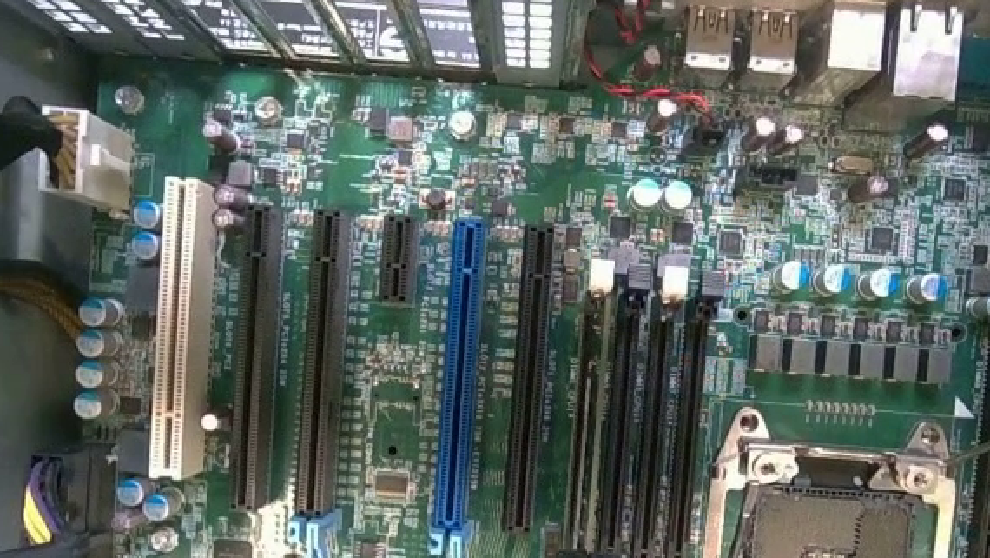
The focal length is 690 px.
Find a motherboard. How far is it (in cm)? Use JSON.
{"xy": [452, 334], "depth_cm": 19.8}
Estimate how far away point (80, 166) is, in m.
0.178
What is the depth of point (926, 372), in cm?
20.1
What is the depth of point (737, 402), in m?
0.207
